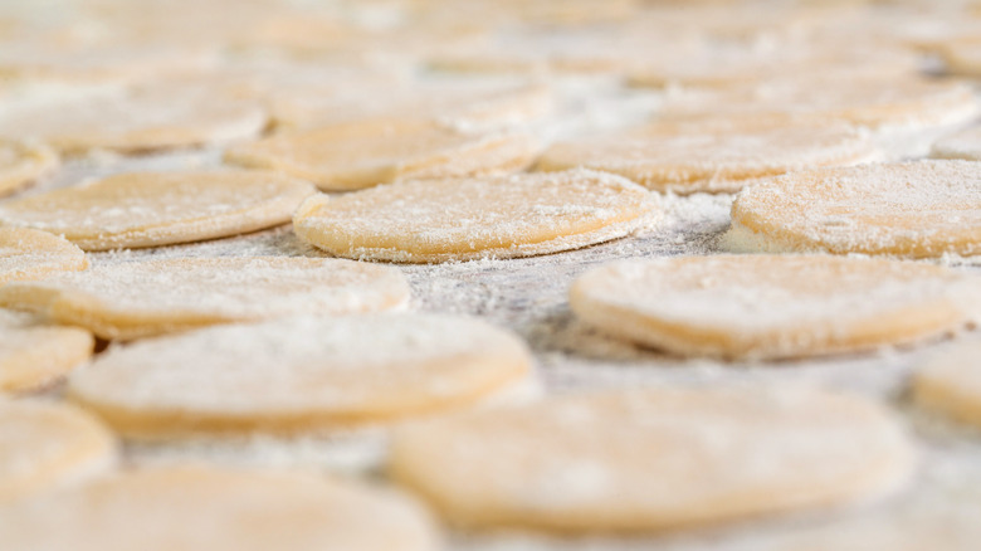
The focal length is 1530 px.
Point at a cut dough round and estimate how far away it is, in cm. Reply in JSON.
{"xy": [650, 457], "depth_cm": 20.3}
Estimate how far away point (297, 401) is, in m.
0.221
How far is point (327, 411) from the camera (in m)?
0.220
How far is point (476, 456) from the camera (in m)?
0.205
